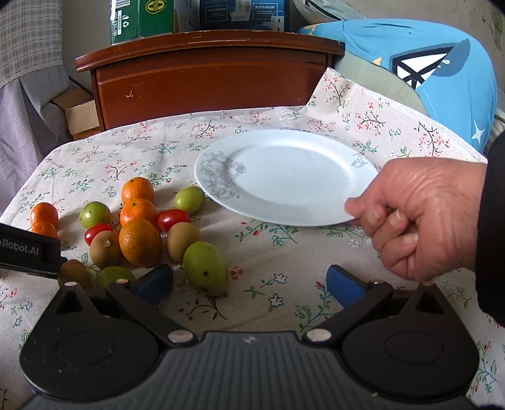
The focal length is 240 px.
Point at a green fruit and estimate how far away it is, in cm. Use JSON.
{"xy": [205, 267], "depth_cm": 13.3}
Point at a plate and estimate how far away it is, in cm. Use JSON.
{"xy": [284, 176], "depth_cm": 24.8}
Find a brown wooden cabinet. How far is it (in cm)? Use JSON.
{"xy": [205, 79], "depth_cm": 35.8}
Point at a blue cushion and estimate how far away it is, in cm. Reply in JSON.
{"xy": [425, 69], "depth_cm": 19.2}
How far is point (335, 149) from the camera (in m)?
0.28
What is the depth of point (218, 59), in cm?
33.8
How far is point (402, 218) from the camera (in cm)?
13.0
